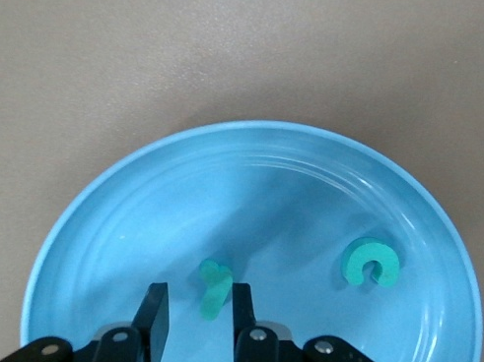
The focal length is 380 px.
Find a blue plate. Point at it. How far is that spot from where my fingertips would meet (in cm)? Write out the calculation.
Where the fingertips would meet: pixel (198, 304), depth ≈ 16.4 cm
Blue plate: pixel (269, 200), depth ≈ 17.4 cm
Forward = object depth − fingertip depth = 17.4 − 16.4 = 1.0 cm
Right of the fingertips ≈ 3.2 cm
Down from the fingertips ≈ -4.4 cm
Straight-line distance = √(forward² + right² + down²) = √(1.0² + 3.2² + (-4.4)²) = 5.5 cm
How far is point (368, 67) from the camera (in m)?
0.171
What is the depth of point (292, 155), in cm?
16.3
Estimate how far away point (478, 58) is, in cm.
17.1
